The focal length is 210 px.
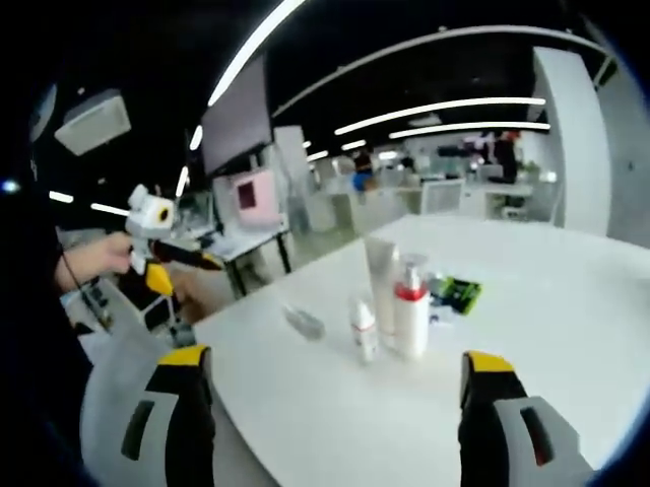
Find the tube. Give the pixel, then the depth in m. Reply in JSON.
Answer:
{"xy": [381, 272], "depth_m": 0.293}

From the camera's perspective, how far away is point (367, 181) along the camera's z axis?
3.023 meters

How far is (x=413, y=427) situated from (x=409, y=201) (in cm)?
261.8

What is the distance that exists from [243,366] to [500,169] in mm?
3755

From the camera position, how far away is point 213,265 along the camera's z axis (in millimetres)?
335

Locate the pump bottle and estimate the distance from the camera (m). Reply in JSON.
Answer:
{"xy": [410, 306], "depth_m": 0.259}

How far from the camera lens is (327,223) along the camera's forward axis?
4004 millimetres

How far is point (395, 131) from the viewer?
14.549 feet

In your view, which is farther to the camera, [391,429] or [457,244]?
[457,244]

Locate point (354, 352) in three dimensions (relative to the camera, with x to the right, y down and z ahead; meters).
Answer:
(0.029, 0.168, 0.342)

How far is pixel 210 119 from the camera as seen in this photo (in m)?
0.746

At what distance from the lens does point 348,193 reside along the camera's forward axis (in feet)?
10.240

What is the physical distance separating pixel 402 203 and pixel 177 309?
2.649 meters

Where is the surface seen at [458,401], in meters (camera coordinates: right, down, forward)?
(0.159, 0.194, 0.202)

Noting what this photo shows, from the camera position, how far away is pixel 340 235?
3.773 m

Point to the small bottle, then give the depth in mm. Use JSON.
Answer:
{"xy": [363, 327], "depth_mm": 278}

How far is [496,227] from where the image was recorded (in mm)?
755

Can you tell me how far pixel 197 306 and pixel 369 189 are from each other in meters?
2.593

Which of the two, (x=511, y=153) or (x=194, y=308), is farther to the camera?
(x=511, y=153)
